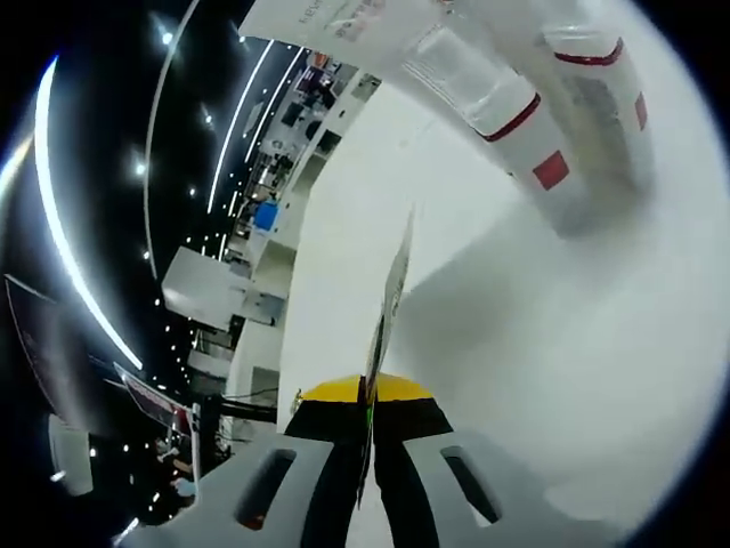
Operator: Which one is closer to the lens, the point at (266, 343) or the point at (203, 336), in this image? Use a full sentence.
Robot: Of the two, the point at (266, 343) and the point at (203, 336), the one nearest the camera is the point at (266, 343).
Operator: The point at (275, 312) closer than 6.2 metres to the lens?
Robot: yes
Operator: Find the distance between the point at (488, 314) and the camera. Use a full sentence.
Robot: The point at (488, 314) is at a depth of 0.13 metres.
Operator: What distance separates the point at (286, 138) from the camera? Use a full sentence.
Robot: The point at (286, 138) appears at a camera distance of 4.85 metres.
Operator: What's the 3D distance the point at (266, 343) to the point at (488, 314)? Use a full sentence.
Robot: As the crow flies, the point at (266, 343) to the point at (488, 314) is 2.02 metres.
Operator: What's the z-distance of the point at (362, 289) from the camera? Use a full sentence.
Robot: The depth of the point at (362, 289) is 0.29 metres.
